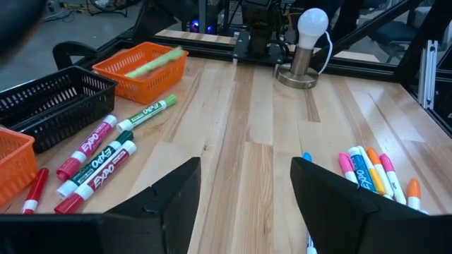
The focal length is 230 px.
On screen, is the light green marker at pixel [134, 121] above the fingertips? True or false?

True.

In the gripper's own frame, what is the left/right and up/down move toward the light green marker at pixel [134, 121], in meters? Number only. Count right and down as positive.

(-0.157, 0.055)

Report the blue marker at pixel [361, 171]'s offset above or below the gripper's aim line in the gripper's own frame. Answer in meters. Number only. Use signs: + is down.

0.105

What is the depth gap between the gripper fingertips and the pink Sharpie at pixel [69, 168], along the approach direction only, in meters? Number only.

0.150

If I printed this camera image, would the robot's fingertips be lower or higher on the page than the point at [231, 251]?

Higher.

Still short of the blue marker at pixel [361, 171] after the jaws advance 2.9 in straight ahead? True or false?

True.

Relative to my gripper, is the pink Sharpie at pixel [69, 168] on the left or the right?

left

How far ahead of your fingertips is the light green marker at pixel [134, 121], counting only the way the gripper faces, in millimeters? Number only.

245

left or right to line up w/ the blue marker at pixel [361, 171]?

right

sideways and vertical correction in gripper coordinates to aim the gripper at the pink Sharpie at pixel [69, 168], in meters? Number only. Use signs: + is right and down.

(-0.207, 0.086)

